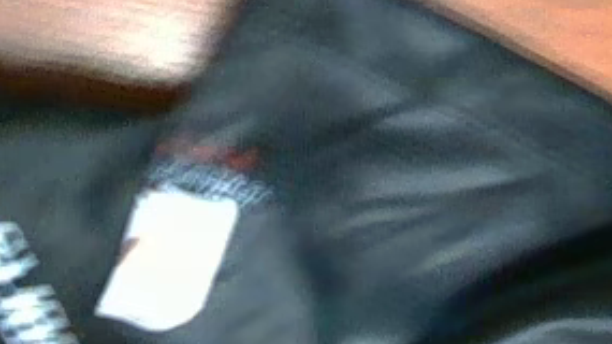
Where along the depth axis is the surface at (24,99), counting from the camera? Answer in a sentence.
The surface at (24,99) has a depth from the camera of 171 mm.
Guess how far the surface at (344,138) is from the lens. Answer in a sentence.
The estimated depth of the surface at (344,138) from the camera is 172 mm.
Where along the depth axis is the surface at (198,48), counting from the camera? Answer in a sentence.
The picture puts the surface at (198,48) at a depth of 164 mm.
